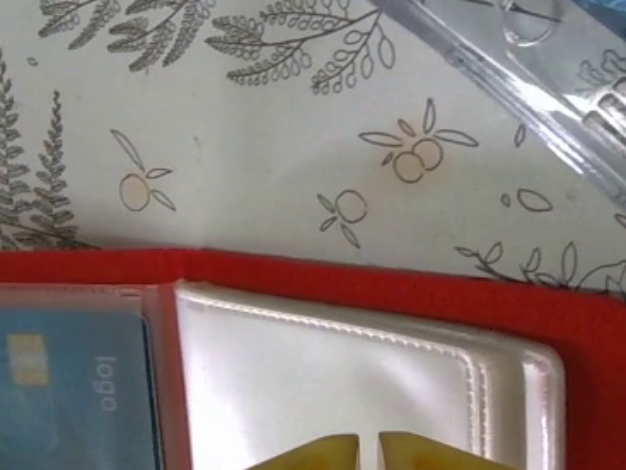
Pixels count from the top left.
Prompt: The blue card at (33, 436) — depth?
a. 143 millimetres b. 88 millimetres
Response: a. 143 millimetres

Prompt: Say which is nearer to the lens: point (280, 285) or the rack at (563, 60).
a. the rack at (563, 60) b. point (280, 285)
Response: a. the rack at (563, 60)

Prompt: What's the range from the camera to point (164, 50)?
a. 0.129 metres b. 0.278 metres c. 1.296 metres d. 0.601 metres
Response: a. 0.129 metres

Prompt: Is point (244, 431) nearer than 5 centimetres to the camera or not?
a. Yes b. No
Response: b. No

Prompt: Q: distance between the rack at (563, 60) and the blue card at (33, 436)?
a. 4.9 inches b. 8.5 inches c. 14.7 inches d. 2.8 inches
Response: a. 4.9 inches

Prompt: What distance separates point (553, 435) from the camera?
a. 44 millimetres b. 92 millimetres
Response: b. 92 millimetres

